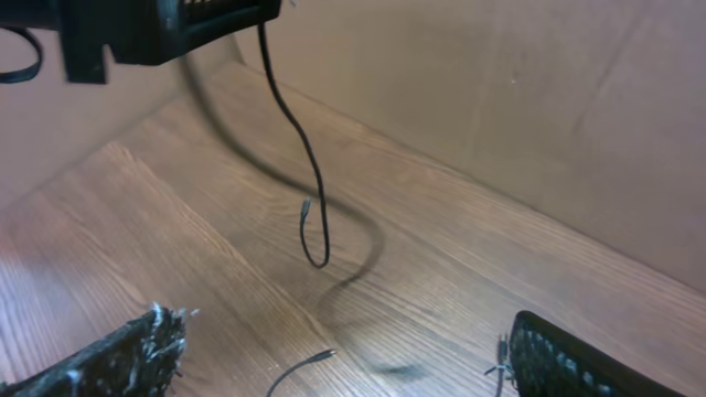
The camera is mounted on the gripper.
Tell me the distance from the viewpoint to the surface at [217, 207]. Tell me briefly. That's 706 millimeters.
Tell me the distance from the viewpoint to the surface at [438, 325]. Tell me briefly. That's 521 millimeters.
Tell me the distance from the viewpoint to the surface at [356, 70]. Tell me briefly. That's 692 millimeters.
